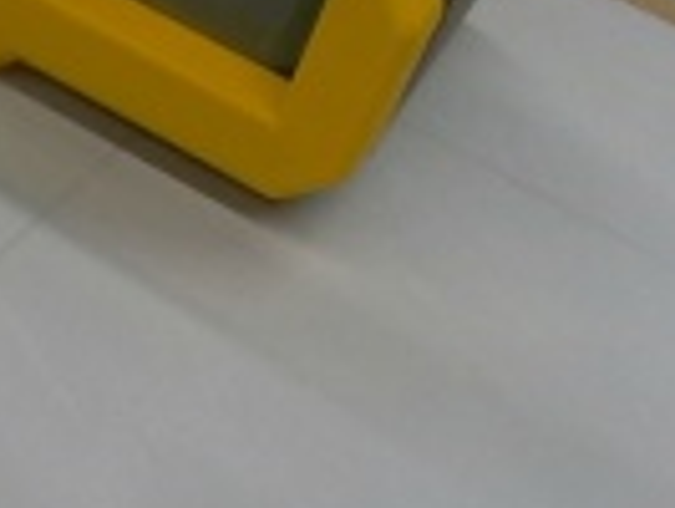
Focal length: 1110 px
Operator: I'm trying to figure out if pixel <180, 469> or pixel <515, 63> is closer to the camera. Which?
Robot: Pixel <180, 469> sits closer.
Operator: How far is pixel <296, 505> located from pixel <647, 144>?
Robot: Roughly 0.183 m in a straight line.
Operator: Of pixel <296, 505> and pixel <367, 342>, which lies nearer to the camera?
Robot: Pixel <296, 505> is closer.
